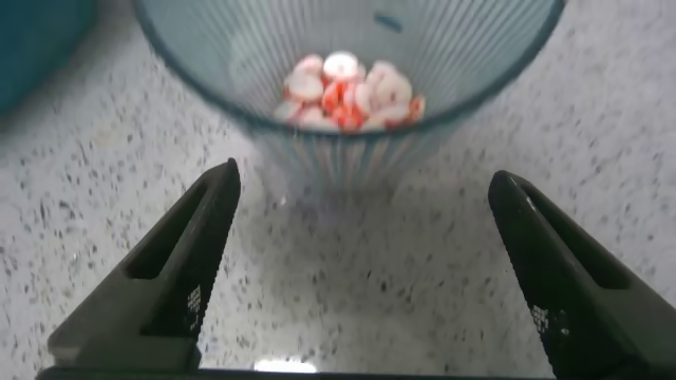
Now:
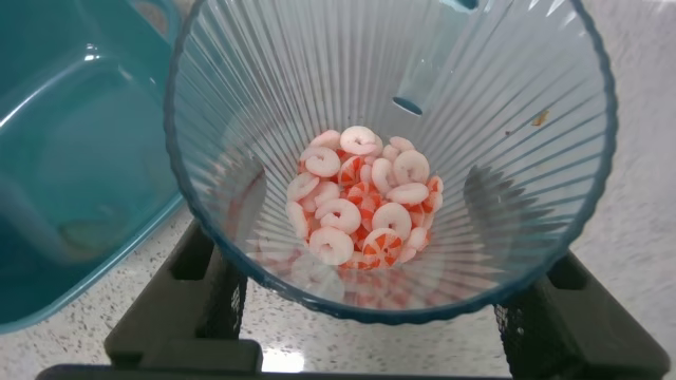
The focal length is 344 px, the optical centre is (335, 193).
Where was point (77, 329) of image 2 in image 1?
out of view
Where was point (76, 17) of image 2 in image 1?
out of view
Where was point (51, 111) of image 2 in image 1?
out of view
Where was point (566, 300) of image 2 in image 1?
on the gripper
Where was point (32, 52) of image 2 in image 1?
out of view
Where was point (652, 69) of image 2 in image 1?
out of view
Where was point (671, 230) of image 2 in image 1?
out of view
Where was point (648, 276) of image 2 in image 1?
out of view
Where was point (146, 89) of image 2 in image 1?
out of view
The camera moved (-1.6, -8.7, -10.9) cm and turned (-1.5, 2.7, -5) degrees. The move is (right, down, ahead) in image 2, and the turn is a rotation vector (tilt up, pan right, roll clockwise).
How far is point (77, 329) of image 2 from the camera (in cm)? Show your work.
Match in image 1: out of view, so can't triangulate
Depth ≈ 26.1 cm
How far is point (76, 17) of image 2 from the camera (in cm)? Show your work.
Match in image 1: out of view, so can't triangulate
Depth ≈ 25.2 cm
